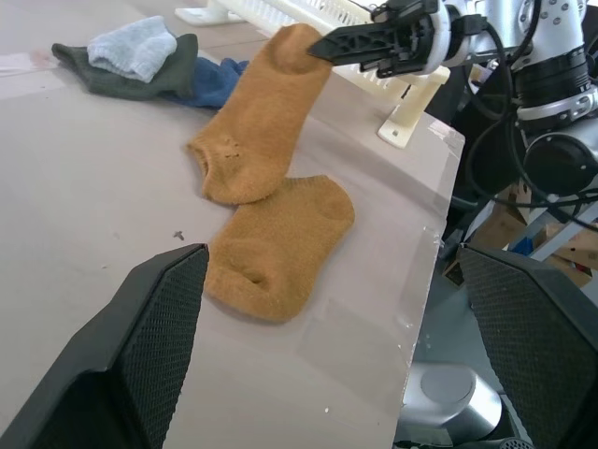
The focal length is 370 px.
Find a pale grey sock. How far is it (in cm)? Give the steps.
Pixel: (134, 50)
Edge pixels: (99, 68), (175, 39)
Size in the image = √((175 - 99)² + (68 - 39)²) = 81 px
True size ≈ 7.6 cm
Distance from the camera = focal length × true size / size in the image = 370 × 7.6 / 81 = 34.7 cm
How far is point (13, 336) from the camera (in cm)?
16.4
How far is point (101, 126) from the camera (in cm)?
29.3
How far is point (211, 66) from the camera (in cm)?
38.5
